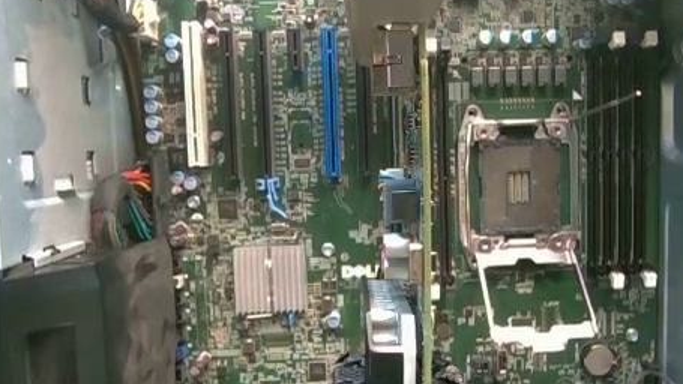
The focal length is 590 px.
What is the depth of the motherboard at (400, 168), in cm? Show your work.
Physical size ≈ 30.7 cm
Edge pixels: (167, 181), (656, 154)
Apparent size = √((656 − 167)² + (181 − 154)²) = 490 px
Distance = focal length × physical size / apparent size = 590 × 30.7 / 490 = 37.0 cm
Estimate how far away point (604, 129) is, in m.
0.371
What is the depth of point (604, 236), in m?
0.375
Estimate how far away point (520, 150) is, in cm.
37.0
